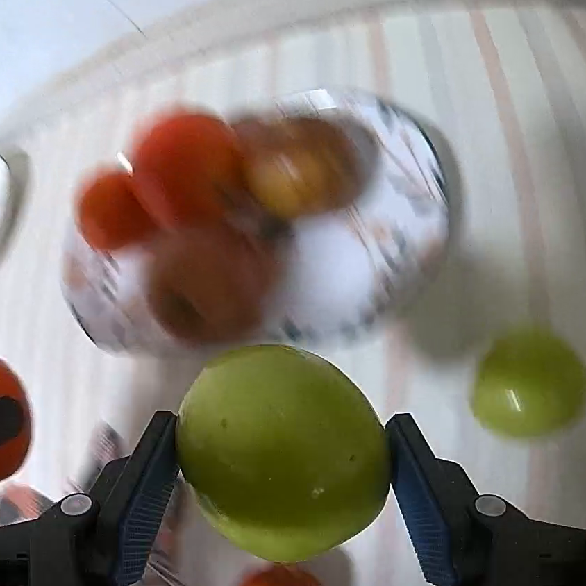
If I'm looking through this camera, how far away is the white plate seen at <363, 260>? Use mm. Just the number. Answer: 239
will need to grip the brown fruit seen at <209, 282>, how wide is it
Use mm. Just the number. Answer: 64
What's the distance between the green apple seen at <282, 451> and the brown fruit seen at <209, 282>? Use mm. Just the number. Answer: 129
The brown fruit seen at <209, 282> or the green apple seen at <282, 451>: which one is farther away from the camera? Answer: brown fruit
